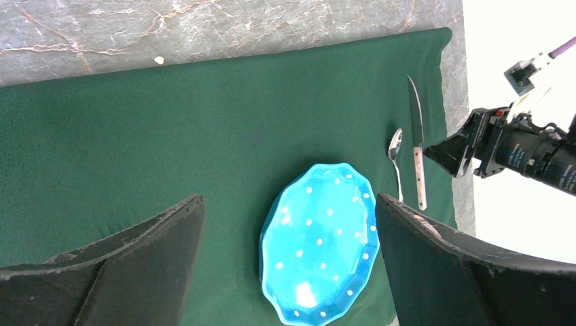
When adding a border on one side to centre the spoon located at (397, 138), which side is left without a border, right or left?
Left.
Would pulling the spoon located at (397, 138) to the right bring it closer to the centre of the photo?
No.
